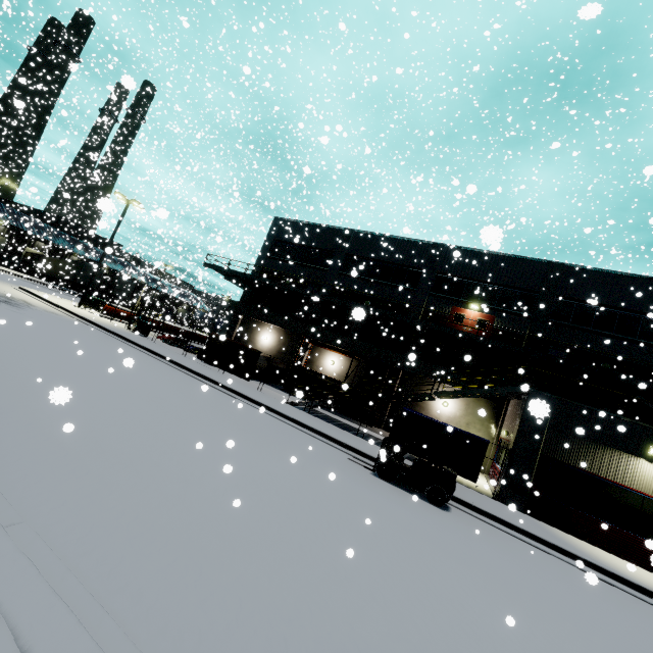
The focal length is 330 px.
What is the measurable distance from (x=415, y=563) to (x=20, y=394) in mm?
8862

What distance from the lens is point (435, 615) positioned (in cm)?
485

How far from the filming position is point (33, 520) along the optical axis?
12.4ft

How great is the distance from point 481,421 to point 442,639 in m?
19.6

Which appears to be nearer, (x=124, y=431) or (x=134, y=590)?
(x=134, y=590)

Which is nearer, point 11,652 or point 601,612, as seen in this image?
point 11,652

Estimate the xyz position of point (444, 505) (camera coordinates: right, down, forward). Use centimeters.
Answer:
(392, 595, 1085)

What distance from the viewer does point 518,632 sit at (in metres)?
5.26

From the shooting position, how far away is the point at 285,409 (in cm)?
1594

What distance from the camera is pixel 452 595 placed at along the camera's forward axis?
18.4ft

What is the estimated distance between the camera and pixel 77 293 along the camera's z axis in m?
45.4

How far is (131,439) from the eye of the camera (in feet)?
22.6

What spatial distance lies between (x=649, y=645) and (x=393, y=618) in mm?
6363

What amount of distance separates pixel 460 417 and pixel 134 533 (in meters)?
21.8

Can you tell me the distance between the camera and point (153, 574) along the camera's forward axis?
365 centimetres

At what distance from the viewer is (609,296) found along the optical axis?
20.9m

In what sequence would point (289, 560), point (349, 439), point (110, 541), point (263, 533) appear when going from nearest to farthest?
1. point (110, 541)
2. point (289, 560)
3. point (263, 533)
4. point (349, 439)

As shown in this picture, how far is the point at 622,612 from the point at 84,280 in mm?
53954

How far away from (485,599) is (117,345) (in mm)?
18914

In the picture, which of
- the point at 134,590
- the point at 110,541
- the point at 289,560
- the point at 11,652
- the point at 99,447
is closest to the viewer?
the point at 11,652

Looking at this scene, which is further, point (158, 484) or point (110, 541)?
point (158, 484)

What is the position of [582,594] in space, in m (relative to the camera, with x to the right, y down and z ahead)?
(6.11, 6.40, 7.80)

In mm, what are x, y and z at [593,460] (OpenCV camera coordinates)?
(10643, 5352, 13023)
